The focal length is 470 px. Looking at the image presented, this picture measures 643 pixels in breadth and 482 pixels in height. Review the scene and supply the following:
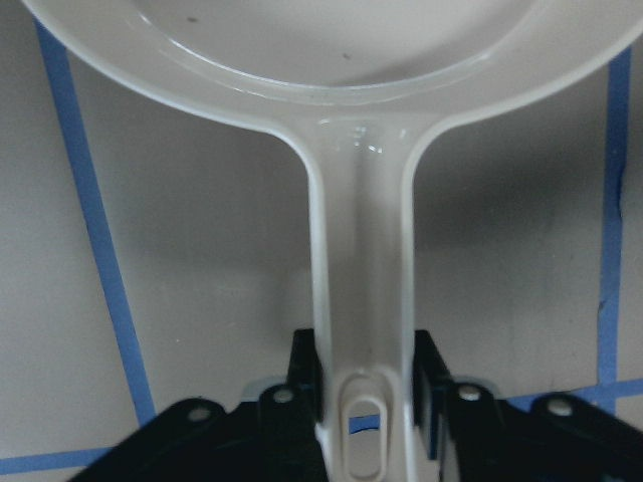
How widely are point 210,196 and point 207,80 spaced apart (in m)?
0.055

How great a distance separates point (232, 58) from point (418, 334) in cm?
12.6

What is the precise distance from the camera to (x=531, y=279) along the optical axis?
0.227 m

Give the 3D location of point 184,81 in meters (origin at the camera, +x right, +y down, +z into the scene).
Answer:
(-0.048, -0.053, 0.156)

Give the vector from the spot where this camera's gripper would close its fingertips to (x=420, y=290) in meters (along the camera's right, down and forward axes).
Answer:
(0.032, -0.014, 0.067)

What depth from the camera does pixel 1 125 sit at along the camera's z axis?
0.653ft

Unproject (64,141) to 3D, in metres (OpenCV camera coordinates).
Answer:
(-0.114, -0.043, 0.202)

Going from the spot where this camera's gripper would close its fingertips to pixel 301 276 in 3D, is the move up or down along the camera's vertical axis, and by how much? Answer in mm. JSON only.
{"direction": "up", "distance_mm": 21}

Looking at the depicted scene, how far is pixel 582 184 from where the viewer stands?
216 millimetres

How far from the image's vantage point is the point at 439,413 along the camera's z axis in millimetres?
115

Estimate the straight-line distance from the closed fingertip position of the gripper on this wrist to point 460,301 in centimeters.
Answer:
8.7

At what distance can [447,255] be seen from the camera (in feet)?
0.729

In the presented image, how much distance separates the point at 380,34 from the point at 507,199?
9.4 cm

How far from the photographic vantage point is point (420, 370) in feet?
0.429

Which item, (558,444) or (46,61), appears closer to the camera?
(558,444)

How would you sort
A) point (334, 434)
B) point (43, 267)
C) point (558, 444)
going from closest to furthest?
point (558, 444)
point (334, 434)
point (43, 267)

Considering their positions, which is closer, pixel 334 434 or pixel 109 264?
pixel 334 434

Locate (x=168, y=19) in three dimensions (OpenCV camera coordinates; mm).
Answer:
(-61, -83, 176)

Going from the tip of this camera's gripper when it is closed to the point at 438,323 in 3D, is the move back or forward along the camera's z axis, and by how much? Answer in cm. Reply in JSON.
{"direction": "forward", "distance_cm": 7.2}

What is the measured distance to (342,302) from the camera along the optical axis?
0.149m

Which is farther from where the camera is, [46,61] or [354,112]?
[46,61]

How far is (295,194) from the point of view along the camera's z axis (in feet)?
0.695

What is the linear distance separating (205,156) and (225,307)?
0.235ft

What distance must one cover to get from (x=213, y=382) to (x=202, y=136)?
0.392ft

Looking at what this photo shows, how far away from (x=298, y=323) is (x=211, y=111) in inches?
4.77

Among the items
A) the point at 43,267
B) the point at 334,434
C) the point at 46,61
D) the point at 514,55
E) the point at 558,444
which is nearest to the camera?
the point at 558,444

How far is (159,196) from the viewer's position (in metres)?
0.210
